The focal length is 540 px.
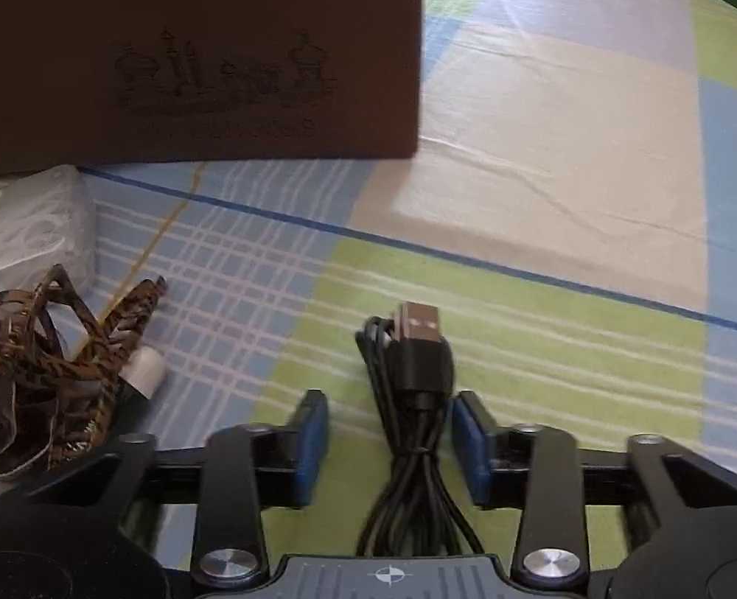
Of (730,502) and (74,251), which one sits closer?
(730,502)

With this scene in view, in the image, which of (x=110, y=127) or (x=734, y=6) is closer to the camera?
(x=110, y=127)

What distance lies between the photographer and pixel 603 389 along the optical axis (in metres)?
0.172

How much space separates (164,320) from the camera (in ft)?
0.653

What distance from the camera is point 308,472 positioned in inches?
3.80

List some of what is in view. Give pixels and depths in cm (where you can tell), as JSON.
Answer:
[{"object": "coiled black USB cable", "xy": [413, 397]}, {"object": "checked cloth", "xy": [612, 176], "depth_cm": 22.4}]

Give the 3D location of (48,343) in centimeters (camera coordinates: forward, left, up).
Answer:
(15.3, 10.1, -1.5)

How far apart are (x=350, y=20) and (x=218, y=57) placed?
2.10 inches

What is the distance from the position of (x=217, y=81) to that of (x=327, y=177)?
6.3 cm

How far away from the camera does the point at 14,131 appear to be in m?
0.222

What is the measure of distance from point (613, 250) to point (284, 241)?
13.1 centimetres

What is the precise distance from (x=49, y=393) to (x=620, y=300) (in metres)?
0.202

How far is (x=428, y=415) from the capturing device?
134 mm

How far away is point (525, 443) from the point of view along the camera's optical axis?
0.315 ft

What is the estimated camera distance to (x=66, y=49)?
0.600 ft

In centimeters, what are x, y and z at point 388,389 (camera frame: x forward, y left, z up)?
(14.1, -0.5, -2.3)

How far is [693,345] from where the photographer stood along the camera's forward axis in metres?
0.178
